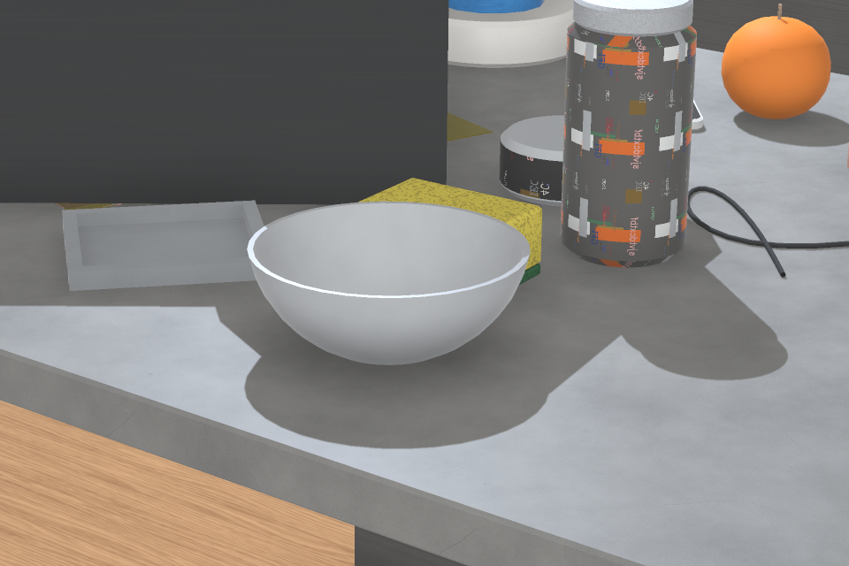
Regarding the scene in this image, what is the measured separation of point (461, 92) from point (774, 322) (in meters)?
0.463

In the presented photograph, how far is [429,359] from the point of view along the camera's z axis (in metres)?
1.124

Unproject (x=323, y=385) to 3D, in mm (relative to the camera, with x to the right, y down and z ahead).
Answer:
(-50, 50, 1093)

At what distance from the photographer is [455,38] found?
1638 millimetres

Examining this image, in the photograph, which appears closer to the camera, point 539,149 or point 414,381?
point 414,381

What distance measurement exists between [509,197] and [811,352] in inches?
11.16

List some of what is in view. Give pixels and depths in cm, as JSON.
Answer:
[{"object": "tray", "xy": [159, 244], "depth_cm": 127.1}]

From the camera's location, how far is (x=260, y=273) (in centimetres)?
109.9

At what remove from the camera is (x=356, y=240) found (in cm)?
119.0

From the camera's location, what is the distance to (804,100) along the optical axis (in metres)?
1.499

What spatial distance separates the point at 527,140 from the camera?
1.358 m

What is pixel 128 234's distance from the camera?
4.219 feet

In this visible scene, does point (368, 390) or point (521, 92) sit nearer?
point (368, 390)

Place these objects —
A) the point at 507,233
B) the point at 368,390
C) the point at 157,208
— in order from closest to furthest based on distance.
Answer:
1. the point at 368,390
2. the point at 507,233
3. the point at 157,208

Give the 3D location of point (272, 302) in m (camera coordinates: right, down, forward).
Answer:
(-0.075, 0.010, 1.105)

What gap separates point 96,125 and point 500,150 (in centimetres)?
24.7

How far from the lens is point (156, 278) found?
1.216m

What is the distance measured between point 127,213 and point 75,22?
0.382 ft
